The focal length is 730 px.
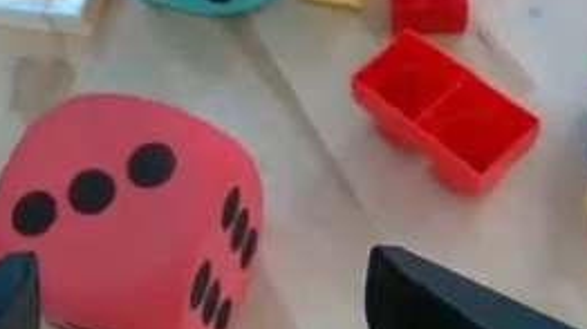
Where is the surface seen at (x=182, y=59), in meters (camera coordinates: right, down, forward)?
(-0.055, -0.052, 0.356)

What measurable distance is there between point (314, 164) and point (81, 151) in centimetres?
11.2

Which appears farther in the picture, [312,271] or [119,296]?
[312,271]

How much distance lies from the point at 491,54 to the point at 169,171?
165 mm

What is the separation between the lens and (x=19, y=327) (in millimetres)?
86

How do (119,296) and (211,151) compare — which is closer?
(119,296)

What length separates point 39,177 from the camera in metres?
0.242

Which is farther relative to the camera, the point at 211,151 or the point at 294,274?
the point at 294,274

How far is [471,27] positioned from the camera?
0.343 metres

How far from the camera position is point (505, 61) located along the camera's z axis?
13.13 inches

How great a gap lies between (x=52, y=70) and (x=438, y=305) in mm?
317

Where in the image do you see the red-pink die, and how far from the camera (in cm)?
[124, 224], 23.1 cm

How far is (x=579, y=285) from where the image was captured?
288mm

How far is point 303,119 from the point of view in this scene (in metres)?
0.333

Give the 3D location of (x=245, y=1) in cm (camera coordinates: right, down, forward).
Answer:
(-2.4, -7.7, 34.6)

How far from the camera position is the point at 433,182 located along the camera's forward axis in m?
0.312

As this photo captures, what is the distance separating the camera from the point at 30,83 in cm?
36.3

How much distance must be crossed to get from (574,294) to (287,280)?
0.103 m
